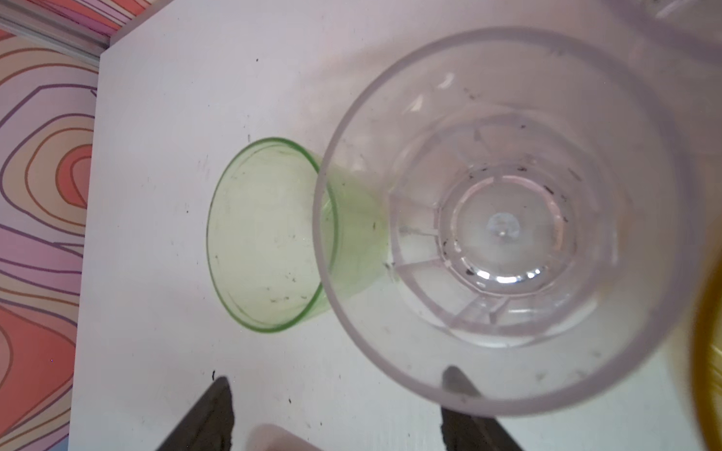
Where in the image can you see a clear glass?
(503, 221)

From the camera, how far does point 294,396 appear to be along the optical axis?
0.706 feet

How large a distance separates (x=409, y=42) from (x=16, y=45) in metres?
0.550

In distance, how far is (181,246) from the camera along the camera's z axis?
294 mm

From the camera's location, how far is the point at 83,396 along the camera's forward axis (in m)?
0.387

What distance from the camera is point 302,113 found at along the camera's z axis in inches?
8.79

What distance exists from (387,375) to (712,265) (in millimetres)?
138

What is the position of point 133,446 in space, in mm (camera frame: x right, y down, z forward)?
(-230, 210, 318)

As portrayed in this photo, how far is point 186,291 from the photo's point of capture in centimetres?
28.5

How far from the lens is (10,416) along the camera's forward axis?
39.9cm

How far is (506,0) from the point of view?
160 mm

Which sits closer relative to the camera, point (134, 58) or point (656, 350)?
point (656, 350)

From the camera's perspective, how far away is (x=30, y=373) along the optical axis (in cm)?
41.4

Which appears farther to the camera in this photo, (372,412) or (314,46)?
(314,46)

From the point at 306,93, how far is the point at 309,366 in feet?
0.565

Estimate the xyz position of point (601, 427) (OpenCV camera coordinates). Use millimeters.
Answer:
(91, 72, 139)

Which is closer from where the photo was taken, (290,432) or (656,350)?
(656,350)

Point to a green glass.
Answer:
(267, 237)

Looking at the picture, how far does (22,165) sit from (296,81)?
44.9cm
